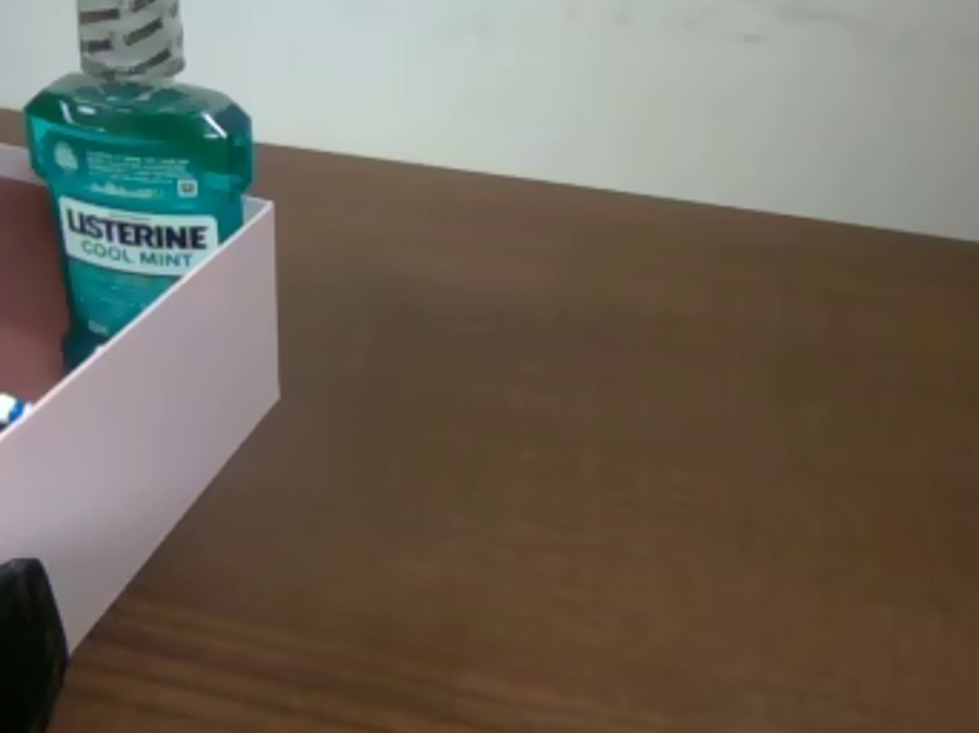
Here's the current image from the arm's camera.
Tell me the gap between the fingertips and the blue Listerine bottle at <144, 138>. Answer in a sentence.
Distance from the claw tips to the blue Listerine bottle at <144, 138> is estimated at 25.9 cm.

